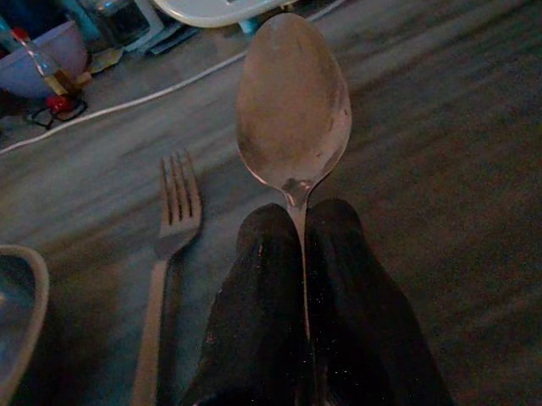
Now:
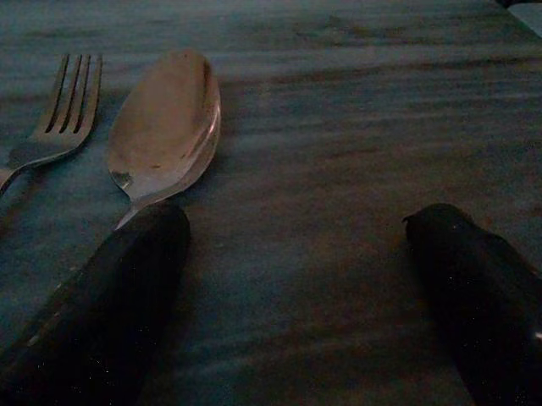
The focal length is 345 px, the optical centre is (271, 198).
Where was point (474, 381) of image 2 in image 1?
on the gripper
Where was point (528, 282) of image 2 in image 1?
on the gripper
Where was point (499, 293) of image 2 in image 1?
on the gripper
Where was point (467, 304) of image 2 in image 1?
on the gripper
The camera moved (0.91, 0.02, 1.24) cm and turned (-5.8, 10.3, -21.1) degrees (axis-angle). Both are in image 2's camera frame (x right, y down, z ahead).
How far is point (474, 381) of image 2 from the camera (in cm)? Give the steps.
Same point in image 1: it moves with the camera, so can't triangulate
Depth by eye ≈ 6.9 cm
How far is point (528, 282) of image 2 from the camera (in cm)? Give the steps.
Same point in image 1: it moves with the camera, so can't triangulate
Depth by eye ≈ 6.1 cm
